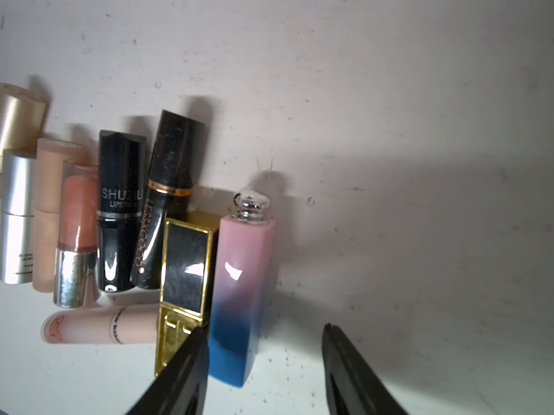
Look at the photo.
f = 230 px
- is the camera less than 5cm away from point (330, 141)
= no
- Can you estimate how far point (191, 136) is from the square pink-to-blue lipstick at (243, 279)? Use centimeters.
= 6.2
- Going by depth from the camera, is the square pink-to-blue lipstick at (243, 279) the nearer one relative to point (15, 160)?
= yes
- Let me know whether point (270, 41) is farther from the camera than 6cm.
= yes
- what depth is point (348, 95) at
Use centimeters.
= 9.4
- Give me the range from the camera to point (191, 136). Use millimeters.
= 100
